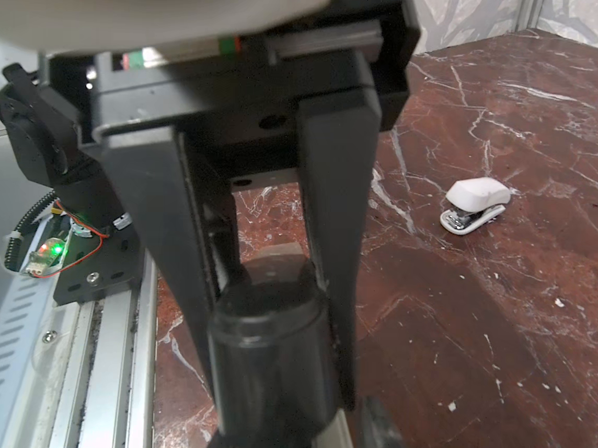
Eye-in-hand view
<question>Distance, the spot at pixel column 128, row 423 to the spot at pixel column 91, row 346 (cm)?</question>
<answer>That's roughly 7.6cm.</answer>
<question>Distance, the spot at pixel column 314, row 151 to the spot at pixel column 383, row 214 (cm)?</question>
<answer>That's roughly 27.0cm.</answer>
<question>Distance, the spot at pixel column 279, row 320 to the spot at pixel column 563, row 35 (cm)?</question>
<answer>That's roughly 84.8cm.</answer>
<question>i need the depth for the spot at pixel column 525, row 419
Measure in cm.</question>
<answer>Approximately 20.7cm.</answer>
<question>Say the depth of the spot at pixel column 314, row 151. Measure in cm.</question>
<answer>Estimated at 8.5cm.</answer>
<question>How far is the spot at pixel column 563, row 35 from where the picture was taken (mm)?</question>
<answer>The spot at pixel column 563, row 35 sits about 655mm away.</answer>
